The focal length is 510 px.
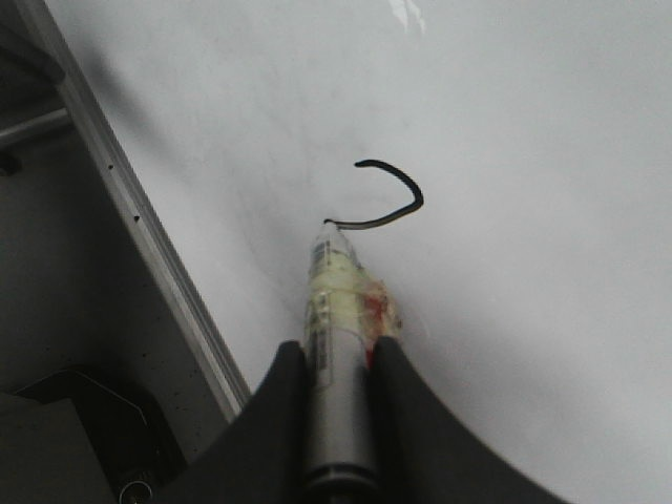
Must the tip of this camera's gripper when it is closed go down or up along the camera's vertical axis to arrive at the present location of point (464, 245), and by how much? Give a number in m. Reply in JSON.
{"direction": "up", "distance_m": 0.030}

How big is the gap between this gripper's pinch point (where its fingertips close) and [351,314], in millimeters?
18

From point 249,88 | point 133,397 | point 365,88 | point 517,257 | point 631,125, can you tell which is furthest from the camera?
point 133,397

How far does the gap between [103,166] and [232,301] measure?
0.108 m

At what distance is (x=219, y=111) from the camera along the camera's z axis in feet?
0.774

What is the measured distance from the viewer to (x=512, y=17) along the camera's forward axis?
0.551 feet

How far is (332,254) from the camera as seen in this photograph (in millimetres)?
162

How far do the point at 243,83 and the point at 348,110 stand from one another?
5.5cm

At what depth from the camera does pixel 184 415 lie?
42.48 inches

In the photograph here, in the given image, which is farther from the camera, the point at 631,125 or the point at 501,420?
the point at 501,420

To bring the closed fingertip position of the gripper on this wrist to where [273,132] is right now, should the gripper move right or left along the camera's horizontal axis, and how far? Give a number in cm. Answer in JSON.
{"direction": "left", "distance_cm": 2.9}

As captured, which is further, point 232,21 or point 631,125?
point 232,21

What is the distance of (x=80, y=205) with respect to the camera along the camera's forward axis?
47.42 inches

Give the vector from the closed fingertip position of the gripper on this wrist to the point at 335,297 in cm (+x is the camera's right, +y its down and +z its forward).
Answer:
(-0.2, -1.7, 1.8)

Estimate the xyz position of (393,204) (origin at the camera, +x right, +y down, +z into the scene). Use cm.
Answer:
(2.0, -1.4, 19.7)

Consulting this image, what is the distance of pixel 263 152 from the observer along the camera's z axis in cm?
22.6

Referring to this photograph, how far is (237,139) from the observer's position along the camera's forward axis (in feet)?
0.762

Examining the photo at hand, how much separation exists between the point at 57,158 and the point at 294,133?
122.1cm

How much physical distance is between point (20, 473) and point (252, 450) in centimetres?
77.9

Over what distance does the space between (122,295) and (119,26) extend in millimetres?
975

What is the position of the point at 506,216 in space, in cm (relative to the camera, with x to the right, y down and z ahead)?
(5.7, -0.8, 17.6)

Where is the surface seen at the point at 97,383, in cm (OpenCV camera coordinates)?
(-47.0, 27.6, 100.3)

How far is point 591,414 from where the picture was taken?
171 millimetres

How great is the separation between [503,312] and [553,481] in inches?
2.40

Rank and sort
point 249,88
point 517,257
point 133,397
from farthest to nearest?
point 133,397 > point 249,88 > point 517,257

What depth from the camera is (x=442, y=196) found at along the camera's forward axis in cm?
18.7
